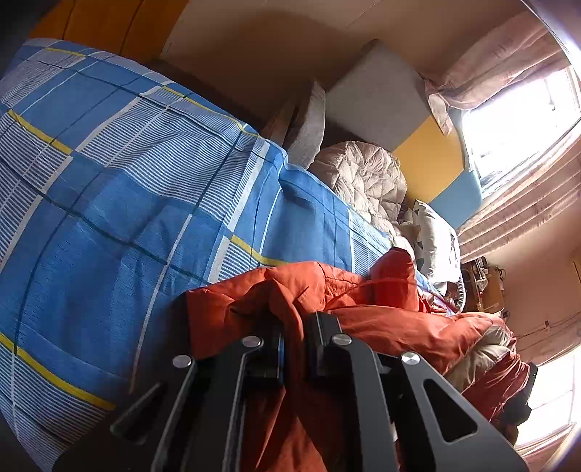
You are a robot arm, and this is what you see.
the spot at 324,272 depth value	22.3 centimeters
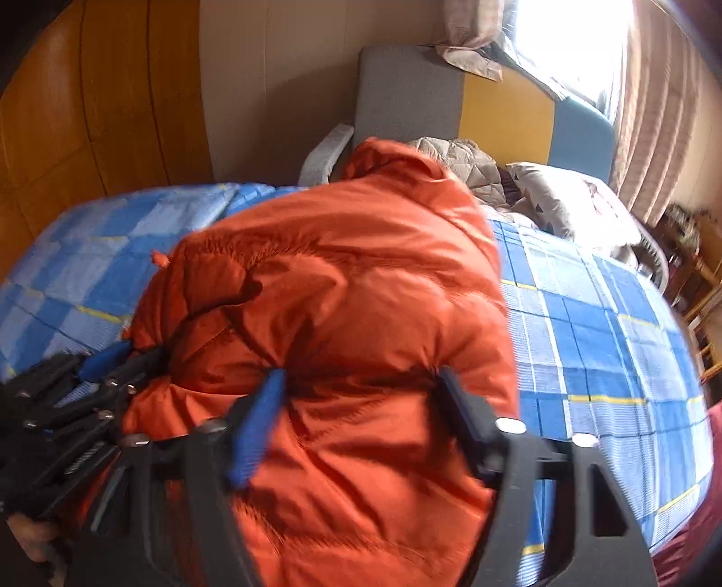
the spot at 317,287 depth value	12.1 centimeters
